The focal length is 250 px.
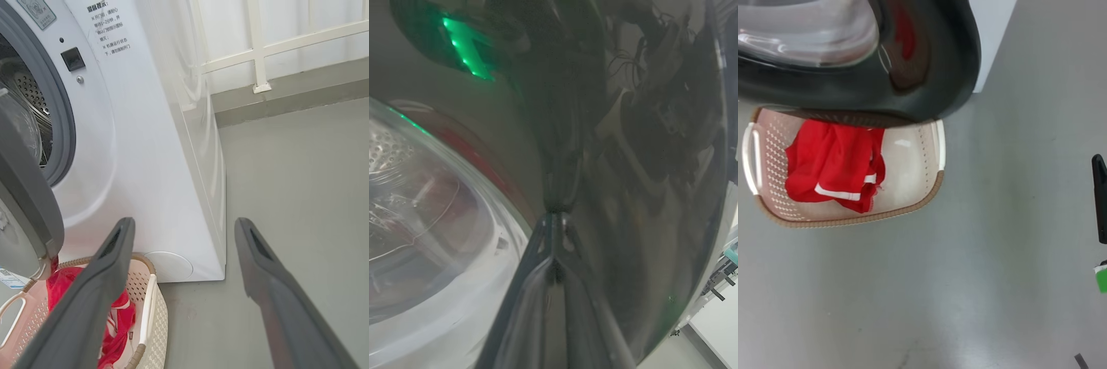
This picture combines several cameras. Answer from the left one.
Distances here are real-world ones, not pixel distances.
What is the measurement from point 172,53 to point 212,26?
37.92 inches

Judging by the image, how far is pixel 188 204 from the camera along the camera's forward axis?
406 millimetres

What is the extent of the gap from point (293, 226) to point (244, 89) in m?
0.873

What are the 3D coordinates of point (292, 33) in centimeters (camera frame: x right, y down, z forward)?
(46.2, -64.8, 114.2)

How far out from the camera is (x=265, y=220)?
0.662 meters

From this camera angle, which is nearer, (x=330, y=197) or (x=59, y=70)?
(x=59, y=70)

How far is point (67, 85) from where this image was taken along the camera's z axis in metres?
0.334

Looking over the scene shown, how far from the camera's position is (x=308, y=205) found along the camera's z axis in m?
0.661

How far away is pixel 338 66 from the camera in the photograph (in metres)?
1.196

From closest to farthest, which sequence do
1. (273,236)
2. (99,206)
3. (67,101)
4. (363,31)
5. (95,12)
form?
(95,12) < (67,101) < (99,206) < (273,236) < (363,31)

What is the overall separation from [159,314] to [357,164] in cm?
67.7

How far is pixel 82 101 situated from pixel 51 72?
0.158 feet

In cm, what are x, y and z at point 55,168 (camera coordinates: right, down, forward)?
(-21.3, -2.7, 41.5)

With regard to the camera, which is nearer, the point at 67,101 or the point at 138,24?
the point at 138,24

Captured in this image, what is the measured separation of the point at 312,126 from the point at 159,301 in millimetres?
858

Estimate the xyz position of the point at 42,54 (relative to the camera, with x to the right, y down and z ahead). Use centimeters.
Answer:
(-17.4, -15.8, 31.3)

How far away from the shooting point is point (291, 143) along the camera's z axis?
3.027 ft

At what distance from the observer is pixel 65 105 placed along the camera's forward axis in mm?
351

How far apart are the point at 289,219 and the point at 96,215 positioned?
0.462 m

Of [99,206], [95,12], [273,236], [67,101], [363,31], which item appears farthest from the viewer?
[363,31]

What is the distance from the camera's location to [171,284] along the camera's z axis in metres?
0.577

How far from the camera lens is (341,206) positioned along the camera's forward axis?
2.058 feet
